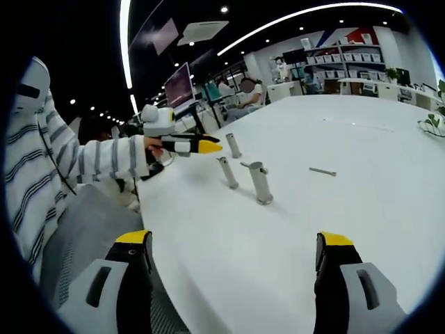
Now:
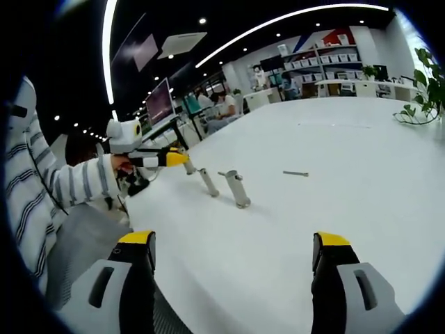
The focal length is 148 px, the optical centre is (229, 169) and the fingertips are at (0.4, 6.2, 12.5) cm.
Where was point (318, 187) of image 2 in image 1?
[342, 188]
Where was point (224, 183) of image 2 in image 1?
[246, 175]
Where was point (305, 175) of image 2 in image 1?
[333, 174]
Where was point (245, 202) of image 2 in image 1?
[267, 198]
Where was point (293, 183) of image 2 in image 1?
[319, 182]
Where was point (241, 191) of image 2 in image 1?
[265, 185]
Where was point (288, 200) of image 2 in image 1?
[314, 200]
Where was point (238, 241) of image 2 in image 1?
[257, 241]
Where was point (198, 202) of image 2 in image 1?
[215, 193]
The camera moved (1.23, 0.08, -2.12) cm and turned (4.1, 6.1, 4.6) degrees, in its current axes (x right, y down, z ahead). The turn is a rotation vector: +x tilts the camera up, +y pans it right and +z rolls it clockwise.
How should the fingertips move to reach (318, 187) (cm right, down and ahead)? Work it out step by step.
Same point in image 1: (342, 188)
Lens distortion: too large to triangulate
Depth by eye ~ 21.1 cm
Right of the camera ~ 14.6 cm
Down from the camera ~ 3.0 cm
Offset = (right, down, depth) - fingertips = (14.6, 3.0, 21.1) - (0.4, 6.2, 12.5) = (14.2, -3.2, 8.6) cm
If I closed now, would that point be between the fingertips? no
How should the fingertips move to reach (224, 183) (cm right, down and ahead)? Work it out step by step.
Same point in image 1: (246, 175)
Lens distortion: small
Without the rotation = (246, 175) rotated by (-4.1, -6.1, -4.6) degrees = (231, 185)
Parallax in x = 231 - 224 = 7 px, too small to triangulate
Depth by eye ~ 33.1 cm
Right of the camera = (x - centre x) * depth / focal length = (224 - 229) * 33.1 / 148 = -1.1 cm
Down from the camera = (y - centre y) * depth / focal length = (183 - 169) * 33.1 / 148 = 3.1 cm
Offset = (right, down, depth) - fingertips = (-1.1, 3.1, 33.1) - (0.4, 6.2, 12.5) = (-1.5, -3.1, 20.6) cm
If I closed now, would that point be between the fingertips? no
